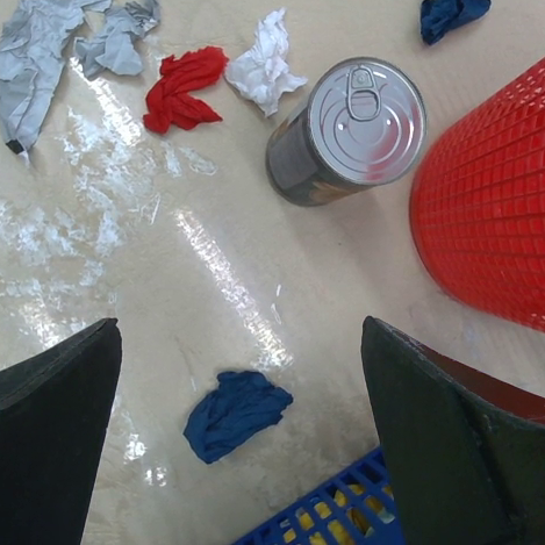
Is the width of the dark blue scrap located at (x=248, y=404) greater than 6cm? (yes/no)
No.
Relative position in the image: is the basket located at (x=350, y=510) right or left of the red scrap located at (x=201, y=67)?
Right.
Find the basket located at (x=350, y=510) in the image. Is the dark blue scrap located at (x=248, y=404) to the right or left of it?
Left.
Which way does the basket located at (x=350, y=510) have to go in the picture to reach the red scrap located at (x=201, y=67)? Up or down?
Up.
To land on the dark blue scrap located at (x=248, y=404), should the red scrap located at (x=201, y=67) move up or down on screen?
Down.
